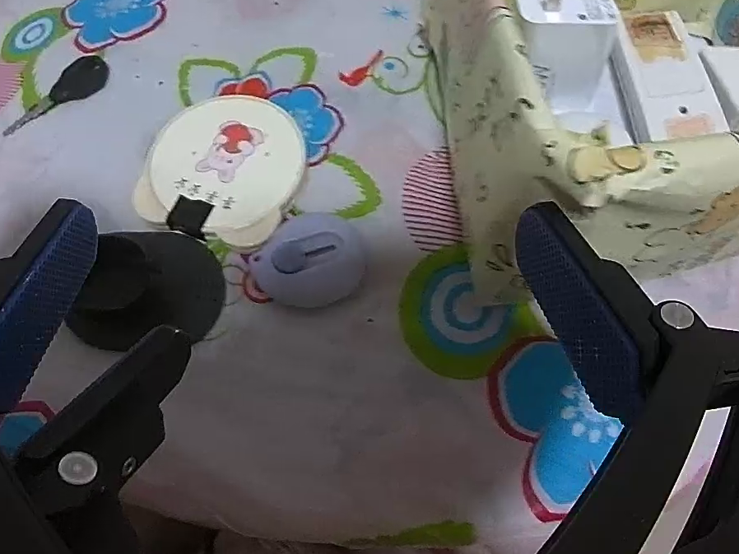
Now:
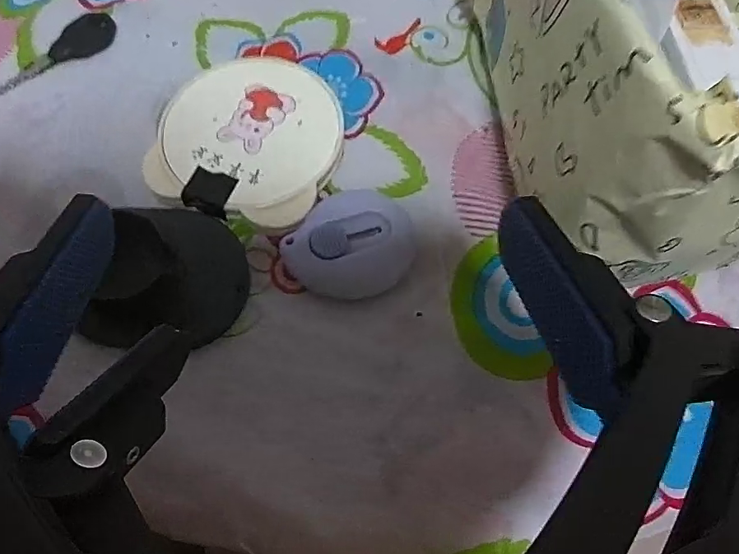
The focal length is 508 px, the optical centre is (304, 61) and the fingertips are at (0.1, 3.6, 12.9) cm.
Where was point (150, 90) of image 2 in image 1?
[138, 128]
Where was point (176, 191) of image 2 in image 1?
[162, 217]
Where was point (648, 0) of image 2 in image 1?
[586, 28]
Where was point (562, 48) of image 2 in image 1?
[477, 89]
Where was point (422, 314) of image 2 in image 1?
[373, 320]
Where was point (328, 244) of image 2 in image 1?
[288, 261]
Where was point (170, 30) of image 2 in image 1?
[157, 70]
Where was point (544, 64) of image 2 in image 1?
[468, 101]
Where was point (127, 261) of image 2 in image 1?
[117, 276]
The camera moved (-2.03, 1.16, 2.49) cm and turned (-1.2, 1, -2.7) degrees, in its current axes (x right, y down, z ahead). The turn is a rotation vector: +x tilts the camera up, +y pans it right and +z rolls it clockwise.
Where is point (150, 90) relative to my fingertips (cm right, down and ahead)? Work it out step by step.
Same point in image 1: (138, 128)
Lens distortion: too large to triangulate
Estimated depth ≈ 22.4 cm
Right of the camera ≈ -7.0 cm
Down from the camera ≈ 1.3 cm
From the fingertips = (right, down, depth) - fingertips = (-7.0, 1.3, 22.4) - (0.1, 3.6, 12.9) = (-7.1, -2.3, 9.5) cm
Between the fingers? no
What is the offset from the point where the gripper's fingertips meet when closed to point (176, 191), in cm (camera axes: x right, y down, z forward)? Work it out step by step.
Same point in image 1: (162, 217)
Lens distortion: too large to triangulate
Estimated depth ≈ 17.8 cm
Right of the camera ≈ -4.7 cm
Down from the camera ≈ 4.8 cm
From the fingertips = (right, down, depth) - fingertips = (-4.7, 4.8, 17.8) - (0.1, 3.6, 12.9) = (-4.8, 1.2, 4.9) cm
Between the fingers? no
